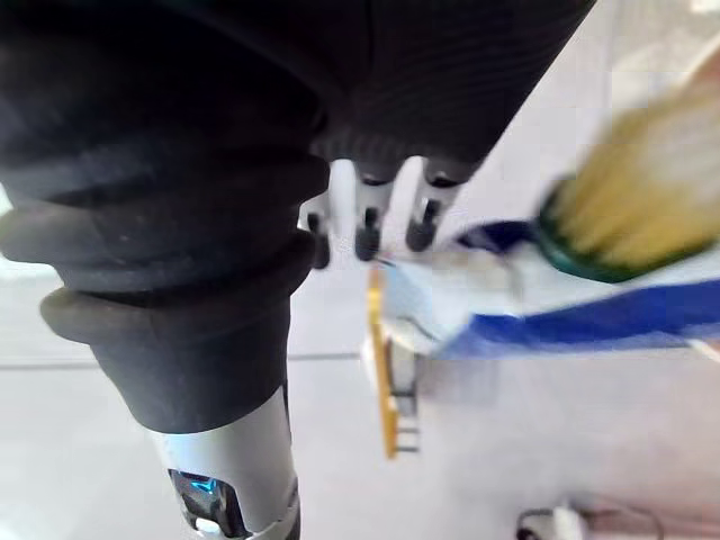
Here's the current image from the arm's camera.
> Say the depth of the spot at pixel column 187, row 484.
0.100 meters.
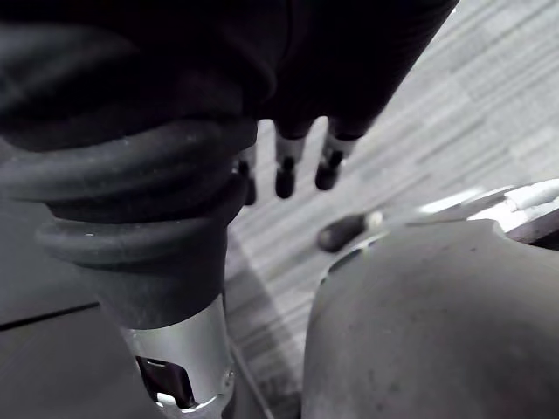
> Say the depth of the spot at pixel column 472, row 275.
0.114 meters.
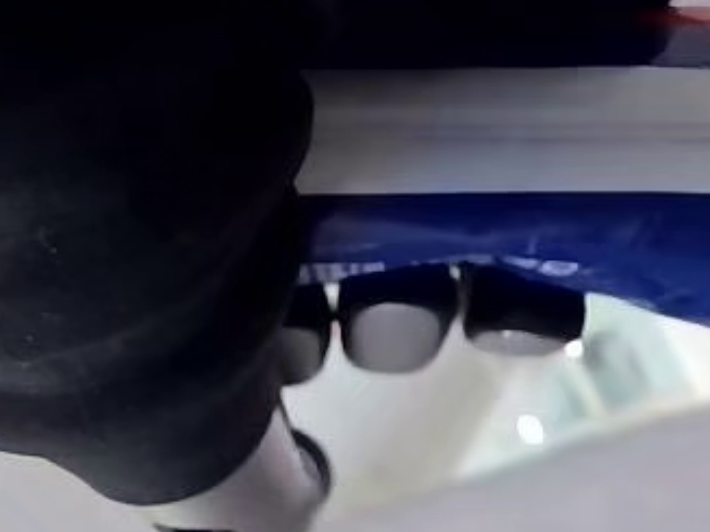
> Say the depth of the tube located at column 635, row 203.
0.094 meters.
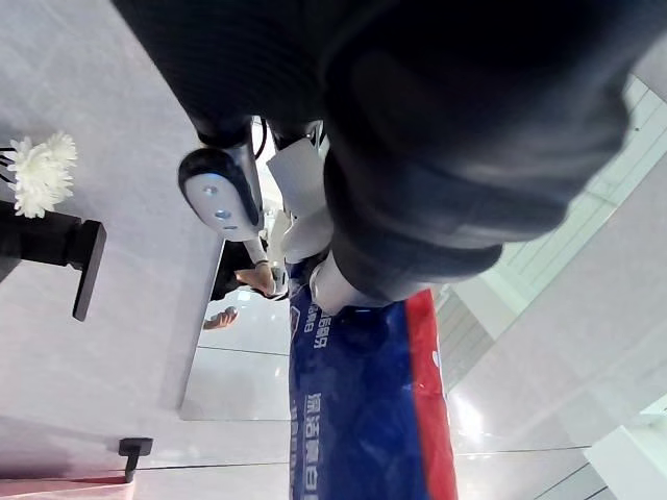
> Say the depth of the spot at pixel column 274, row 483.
0.853 meters.
